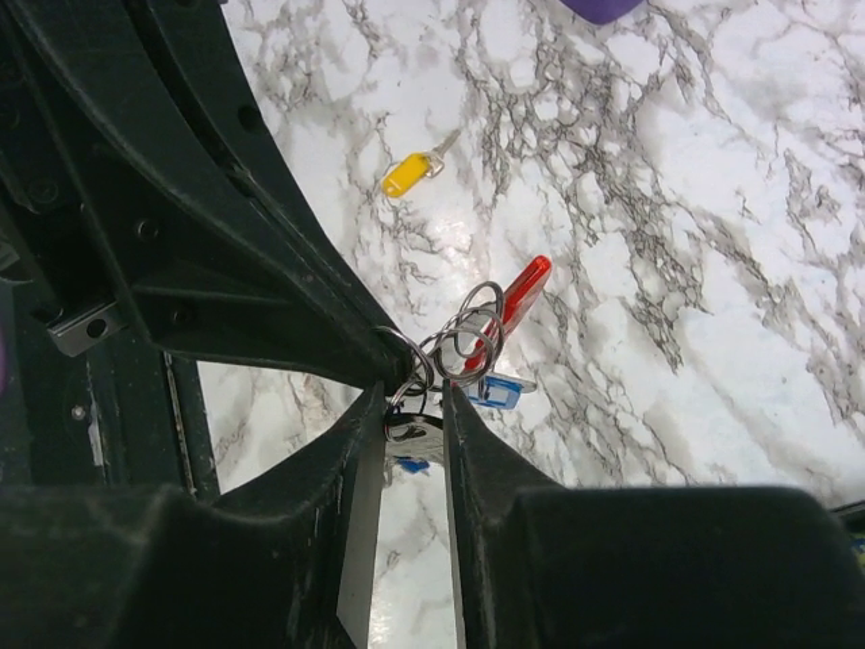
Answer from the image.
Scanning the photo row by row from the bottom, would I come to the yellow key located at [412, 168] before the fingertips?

No

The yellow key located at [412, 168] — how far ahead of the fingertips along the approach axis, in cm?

33 cm

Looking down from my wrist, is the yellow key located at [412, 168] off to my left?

Yes

